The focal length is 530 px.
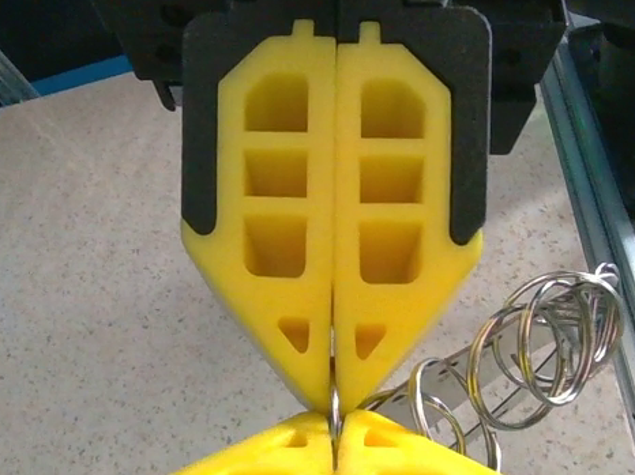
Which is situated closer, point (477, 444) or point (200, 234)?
point (200, 234)

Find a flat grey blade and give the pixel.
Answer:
[446,376]

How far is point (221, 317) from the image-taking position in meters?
0.396

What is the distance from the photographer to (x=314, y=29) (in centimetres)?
9.4

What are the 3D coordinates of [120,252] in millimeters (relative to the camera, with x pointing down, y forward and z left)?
(14, 484, 178)

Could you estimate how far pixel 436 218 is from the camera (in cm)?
8.8

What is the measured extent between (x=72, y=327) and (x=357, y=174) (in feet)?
1.392

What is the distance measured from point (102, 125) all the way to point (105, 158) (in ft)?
0.228

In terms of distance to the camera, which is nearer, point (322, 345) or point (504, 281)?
point (322, 345)

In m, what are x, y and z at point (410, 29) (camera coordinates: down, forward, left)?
(-0.035, 0.089, -0.016)

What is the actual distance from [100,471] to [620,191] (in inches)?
15.47

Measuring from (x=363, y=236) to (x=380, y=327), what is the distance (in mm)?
16

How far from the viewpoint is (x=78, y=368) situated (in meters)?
0.414

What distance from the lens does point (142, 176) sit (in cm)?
54.6

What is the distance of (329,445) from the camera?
7.7 cm

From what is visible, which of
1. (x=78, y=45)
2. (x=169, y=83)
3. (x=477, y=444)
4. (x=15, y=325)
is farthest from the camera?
(x=78, y=45)

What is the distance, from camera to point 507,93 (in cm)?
13.4

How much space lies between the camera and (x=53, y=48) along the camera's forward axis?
0.769 metres
